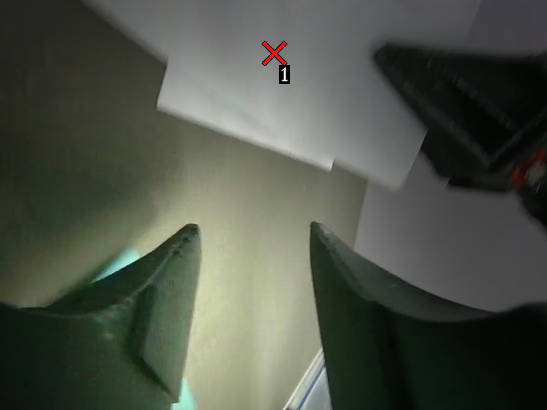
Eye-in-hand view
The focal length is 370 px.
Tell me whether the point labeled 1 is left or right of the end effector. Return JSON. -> {"value": "right"}
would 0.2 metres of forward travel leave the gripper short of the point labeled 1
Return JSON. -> {"value": false}
